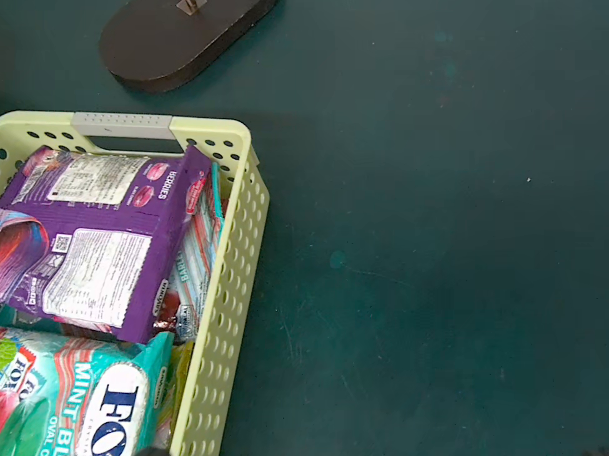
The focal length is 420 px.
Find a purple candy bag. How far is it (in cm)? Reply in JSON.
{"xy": [69, 256], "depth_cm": 29.6}
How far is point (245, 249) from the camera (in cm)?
33.0
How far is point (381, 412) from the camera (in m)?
0.311
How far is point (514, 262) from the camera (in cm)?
35.2
